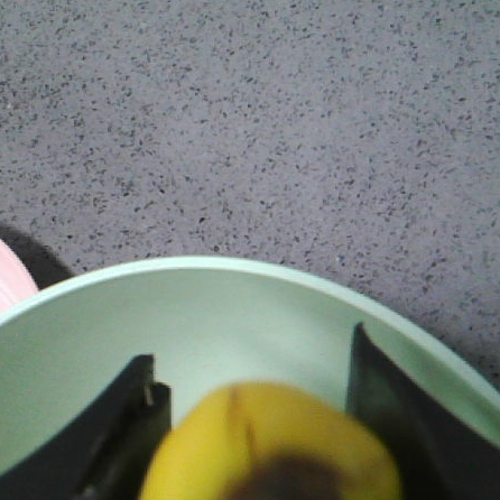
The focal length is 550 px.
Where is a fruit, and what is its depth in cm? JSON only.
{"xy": [270, 456], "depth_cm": 7.7}
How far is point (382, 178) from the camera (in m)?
0.25
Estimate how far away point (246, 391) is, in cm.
8.9
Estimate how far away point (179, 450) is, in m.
0.08
